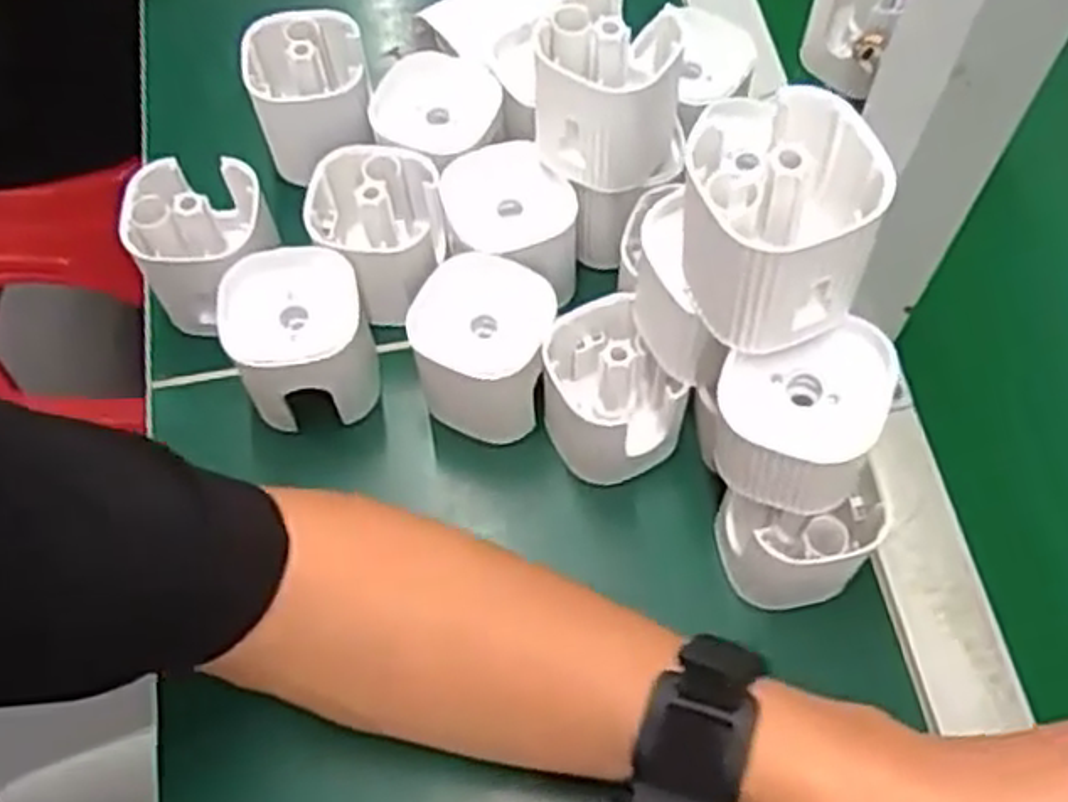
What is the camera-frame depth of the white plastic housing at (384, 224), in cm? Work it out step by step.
Edge pixels: (375, 144), (375, 326)
Physical span across the view ≈ 8.1 cm
Span in the image = 326 - 144 = 182 px
Focal length ≈ 1060 px
Depth = focal length * physical span / span in the image = 1060 * 8.1 / 182 = 47.2 cm
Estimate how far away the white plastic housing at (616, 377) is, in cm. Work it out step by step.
Edge pixels: (614, 292), (613, 486)
Physical span across the view ≈ 8.2 cm
Span in the image = sqrt((614 - 613)^2 + (486 - 292)^2) = 194 px
Depth = focal length * physical span / span in the image = 1060 * 8.2 / 194 = 44.8 cm
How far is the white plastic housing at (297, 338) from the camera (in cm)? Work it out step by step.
Edge pixels: (293, 246), (293, 432)
Physical span across the view ≈ 7.8 cm
Span in the image = 432 - 246 = 186 px
Depth = focal length * physical span / span in the image = 1060 * 7.8 / 186 = 44.5 cm
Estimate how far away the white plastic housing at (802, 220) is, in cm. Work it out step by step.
Edge pixels: (788, 85), (788, 347)
Physical span across the view ≈ 8.3 cm
Span in the image = 347 - 85 = 262 px
Depth = focal length * physical span / span in the image = 1060 * 8.3 / 262 = 33.6 cm
